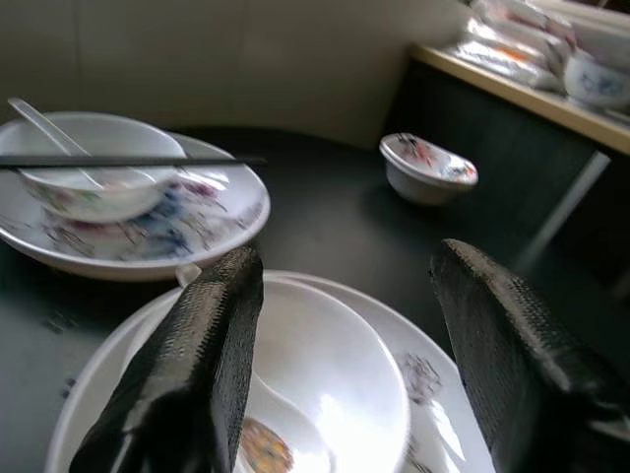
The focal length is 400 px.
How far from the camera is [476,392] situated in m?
0.078

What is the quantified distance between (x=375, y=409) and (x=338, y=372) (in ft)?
0.098

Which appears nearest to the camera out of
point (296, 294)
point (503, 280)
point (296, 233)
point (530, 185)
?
point (503, 280)

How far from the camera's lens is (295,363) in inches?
8.99

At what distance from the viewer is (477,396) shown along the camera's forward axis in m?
0.078

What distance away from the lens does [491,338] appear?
0.071 meters

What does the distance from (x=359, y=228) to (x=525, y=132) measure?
0.348m

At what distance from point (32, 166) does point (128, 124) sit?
120 mm

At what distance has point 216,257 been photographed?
276 millimetres

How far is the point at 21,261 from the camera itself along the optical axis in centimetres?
26.8

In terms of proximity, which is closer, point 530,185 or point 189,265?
point 189,265

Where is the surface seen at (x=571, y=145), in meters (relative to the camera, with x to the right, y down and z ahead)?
(0.358, -0.117, 0.554)

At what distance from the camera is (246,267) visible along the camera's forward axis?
8.7 centimetres

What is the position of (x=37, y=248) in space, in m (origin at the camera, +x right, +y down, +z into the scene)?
(-0.167, 0.011, 0.241)

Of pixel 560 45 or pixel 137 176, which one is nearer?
pixel 137 176

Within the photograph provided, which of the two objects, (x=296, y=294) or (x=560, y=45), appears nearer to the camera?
(x=296, y=294)

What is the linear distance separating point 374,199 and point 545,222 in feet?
0.906

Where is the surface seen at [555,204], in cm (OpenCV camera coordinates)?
(34.7, -3.7, 57.2)

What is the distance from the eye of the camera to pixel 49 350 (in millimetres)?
220

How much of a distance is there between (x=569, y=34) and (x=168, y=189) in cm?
66.9

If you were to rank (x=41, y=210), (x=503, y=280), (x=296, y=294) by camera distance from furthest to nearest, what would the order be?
(x=41, y=210), (x=296, y=294), (x=503, y=280)

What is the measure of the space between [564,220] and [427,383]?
1.459 feet

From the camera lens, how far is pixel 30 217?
0.936ft
